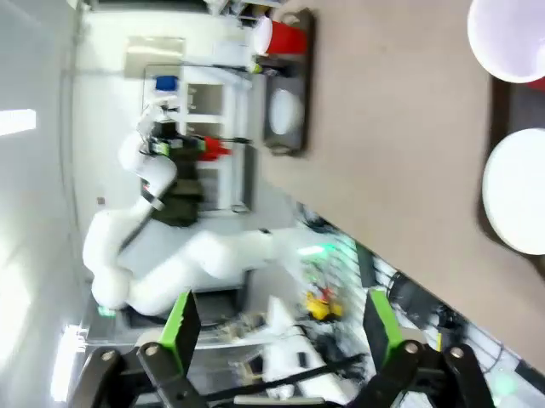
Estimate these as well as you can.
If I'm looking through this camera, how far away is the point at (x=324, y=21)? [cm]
61.2 centimeters
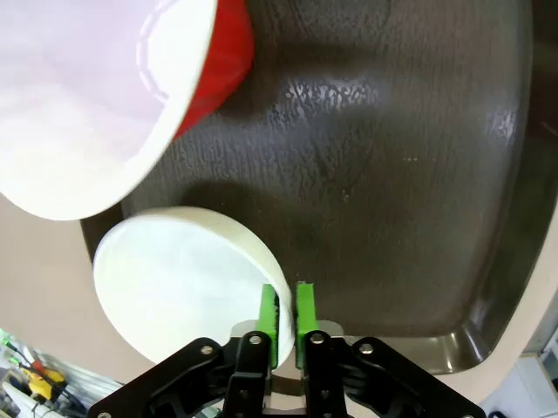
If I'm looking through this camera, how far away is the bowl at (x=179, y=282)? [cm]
16.3 centimeters
